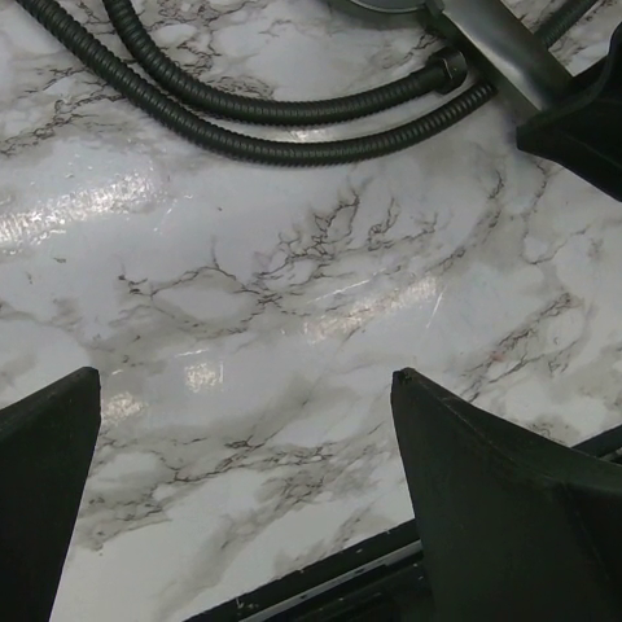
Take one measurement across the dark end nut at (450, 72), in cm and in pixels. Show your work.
True span: about 2.3 cm
Opposite edges: (441, 50), (456, 88)
Span in pixels = sqrt((456 - 441)^2 + (88 - 50)^2) = 41 px
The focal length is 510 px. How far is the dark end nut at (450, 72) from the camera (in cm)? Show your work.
Distance from the camera = focal length * true span / span in pixels = 510 * 2.3 / 41 = 28.6 cm
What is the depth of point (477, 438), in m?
0.095
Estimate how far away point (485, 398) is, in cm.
35.5
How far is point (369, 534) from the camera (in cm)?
34.9
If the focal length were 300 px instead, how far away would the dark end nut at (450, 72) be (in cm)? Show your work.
Distance from the camera = focal length * true span / span in pixels = 300 * 2.3 / 41 = 16.8 cm
